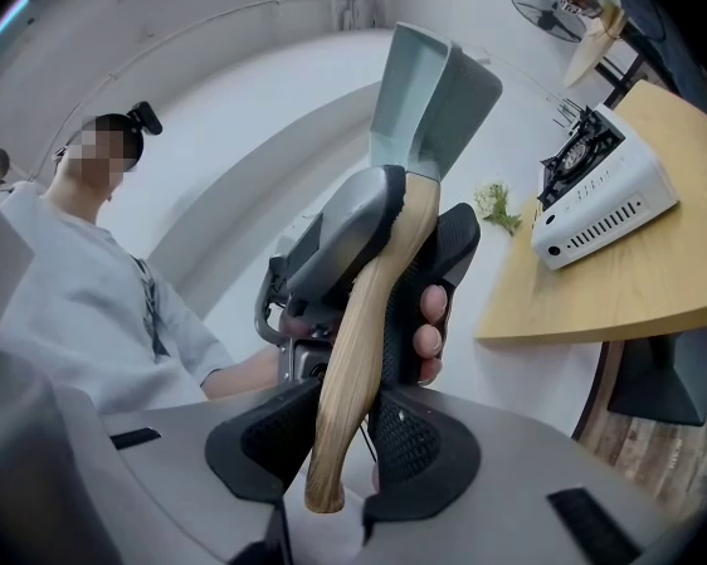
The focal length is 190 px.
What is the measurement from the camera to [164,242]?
34.5cm

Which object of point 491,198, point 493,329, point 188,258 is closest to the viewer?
point 493,329

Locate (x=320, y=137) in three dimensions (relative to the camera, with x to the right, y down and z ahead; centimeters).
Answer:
(-11.0, -51.2, 57.2)

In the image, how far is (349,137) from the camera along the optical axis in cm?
64.4

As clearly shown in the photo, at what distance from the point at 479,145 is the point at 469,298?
0.755 meters

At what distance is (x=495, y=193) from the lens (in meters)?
0.505

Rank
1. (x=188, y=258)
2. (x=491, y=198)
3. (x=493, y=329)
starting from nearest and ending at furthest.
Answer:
(x=493, y=329)
(x=188, y=258)
(x=491, y=198)

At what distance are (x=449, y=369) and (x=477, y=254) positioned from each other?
340 millimetres

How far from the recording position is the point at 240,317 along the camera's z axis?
1.463 feet

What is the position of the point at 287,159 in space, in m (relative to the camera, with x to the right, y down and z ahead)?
(-0.207, -0.401, 0.531)

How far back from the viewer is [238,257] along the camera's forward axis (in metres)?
0.493

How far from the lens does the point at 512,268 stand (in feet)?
1.494

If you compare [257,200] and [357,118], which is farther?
[357,118]

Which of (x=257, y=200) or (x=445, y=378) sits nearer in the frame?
(x=445, y=378)

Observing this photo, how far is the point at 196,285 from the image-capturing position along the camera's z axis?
47.0cm

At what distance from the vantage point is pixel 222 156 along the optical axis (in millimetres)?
410

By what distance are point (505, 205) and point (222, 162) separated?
0.861 meters

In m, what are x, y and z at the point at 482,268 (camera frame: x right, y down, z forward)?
(0.382, -0.042, 0.511)

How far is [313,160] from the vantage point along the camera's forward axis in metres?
0.601

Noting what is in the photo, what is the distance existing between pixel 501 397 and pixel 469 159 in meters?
0.853

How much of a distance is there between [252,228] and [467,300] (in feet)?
2.147

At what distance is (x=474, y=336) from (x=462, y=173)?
58.5cm

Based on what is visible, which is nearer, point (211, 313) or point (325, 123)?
point (211, 313)
